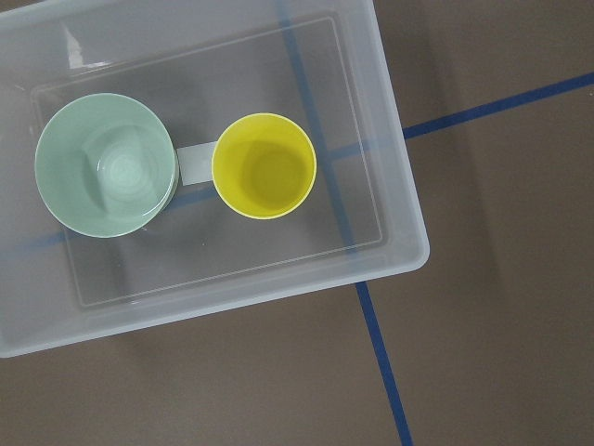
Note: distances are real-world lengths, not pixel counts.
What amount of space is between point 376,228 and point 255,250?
4.39 inches

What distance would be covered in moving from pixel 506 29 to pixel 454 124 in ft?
0.316

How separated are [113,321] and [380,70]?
10.58 inches

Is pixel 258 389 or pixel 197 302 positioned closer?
pixel 197 302

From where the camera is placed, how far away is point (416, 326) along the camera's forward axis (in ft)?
1.271

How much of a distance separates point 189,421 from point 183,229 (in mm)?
177

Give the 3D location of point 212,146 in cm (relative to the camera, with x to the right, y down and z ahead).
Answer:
(-7.9, -7.3, 39.9)

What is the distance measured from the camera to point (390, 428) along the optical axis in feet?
1.275

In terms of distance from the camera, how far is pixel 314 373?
1.288 ft

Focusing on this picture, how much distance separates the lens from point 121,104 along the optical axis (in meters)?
0.369

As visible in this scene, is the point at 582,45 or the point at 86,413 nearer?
the point at 582,45

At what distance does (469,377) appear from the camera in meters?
0.385

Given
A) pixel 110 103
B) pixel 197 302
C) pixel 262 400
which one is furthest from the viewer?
pixel 262 400

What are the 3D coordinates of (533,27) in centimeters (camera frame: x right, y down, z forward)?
(21.0, -17.6, 38.2)

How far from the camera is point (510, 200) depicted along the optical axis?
38.3 cm

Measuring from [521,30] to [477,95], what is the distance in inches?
2.73

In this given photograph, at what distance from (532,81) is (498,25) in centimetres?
5.8

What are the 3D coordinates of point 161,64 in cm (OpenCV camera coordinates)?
(-12.7, -14.9, 40.1)

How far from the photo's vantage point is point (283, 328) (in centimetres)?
39.4

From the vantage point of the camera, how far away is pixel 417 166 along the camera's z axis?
0.388 metres

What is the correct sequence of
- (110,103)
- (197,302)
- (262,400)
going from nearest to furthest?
(197,302) → (110,103) → (262,400)

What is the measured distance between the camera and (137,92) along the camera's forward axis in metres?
0.402
